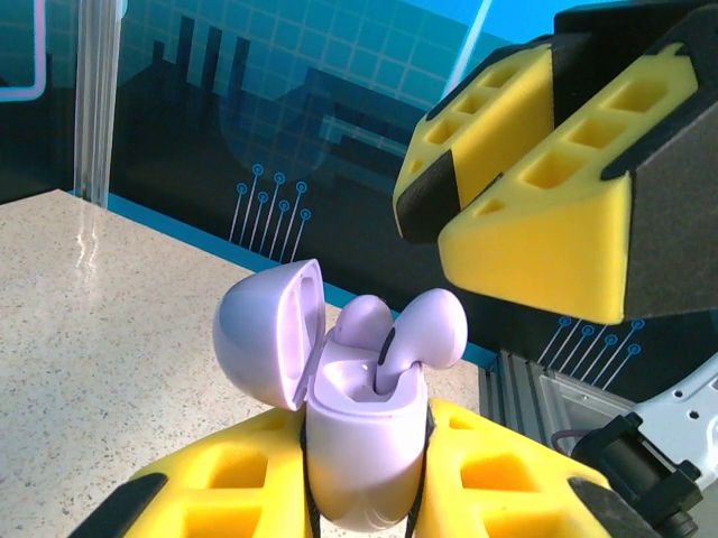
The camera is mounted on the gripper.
Depth estimate for the point at <553, 343>, please. -> 26.2 in.
What distance is the point at <449, 110> from the camera at? -> 5.2 in.
Which one is closer up, the lavender charging case at <366, 432> or the point at <587, 381>? -> The lavender charging case at <366, 432>.
Between the lavender charging case at <366, 432> and the point at <553, 343>, how far is it? -> 26.7 in.
